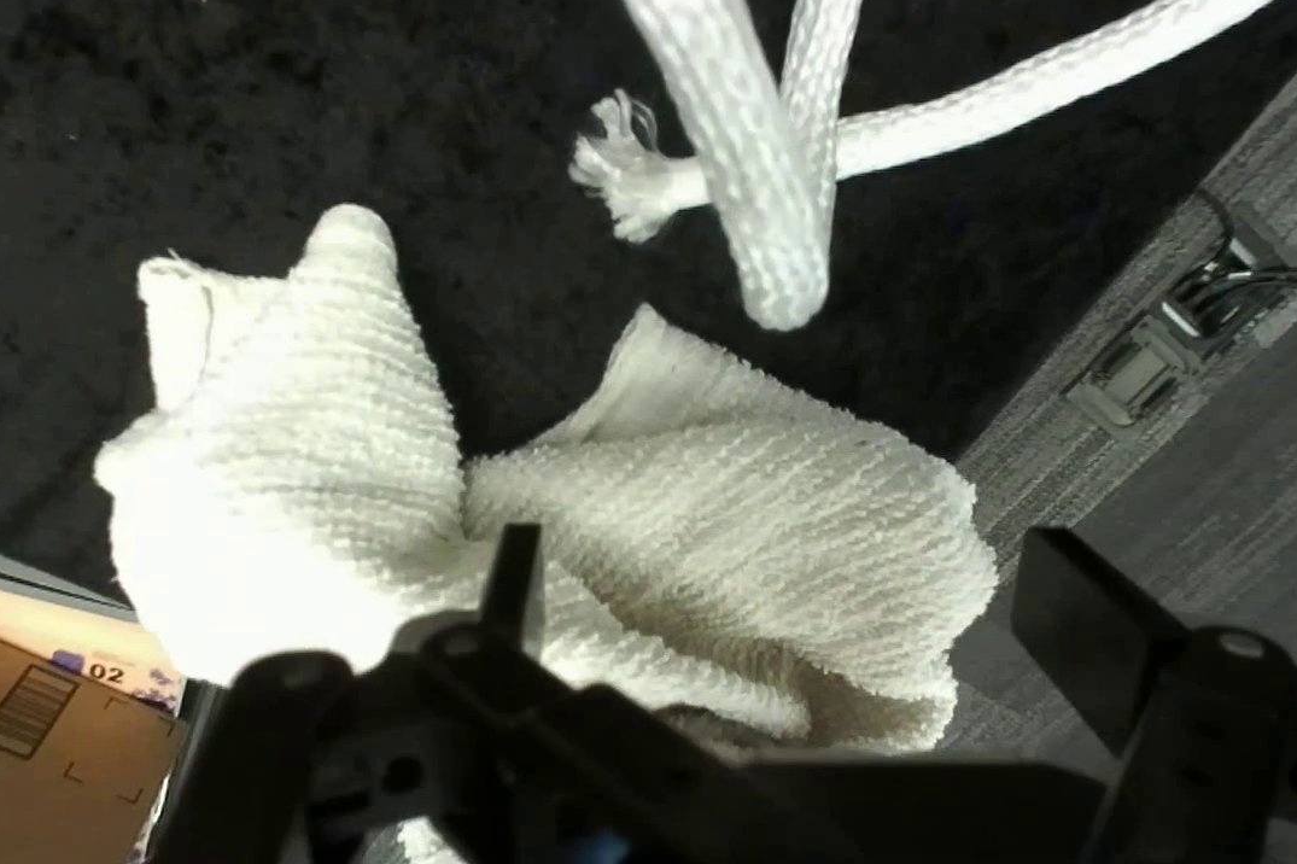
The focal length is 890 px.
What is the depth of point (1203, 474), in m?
1.348
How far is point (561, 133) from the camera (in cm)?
20.9
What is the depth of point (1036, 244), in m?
0.227
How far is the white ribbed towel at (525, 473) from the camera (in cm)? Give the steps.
Actual span ≈ 19.3 cm
Edge pixels: (131, 426), (972, 527)
Apparent span = √((972 − 131)² + (527 − 426)²) = 847 px
Distance = focal length × actual span / apparent span = 890 × 19.3 / 847 = 20.3 cm
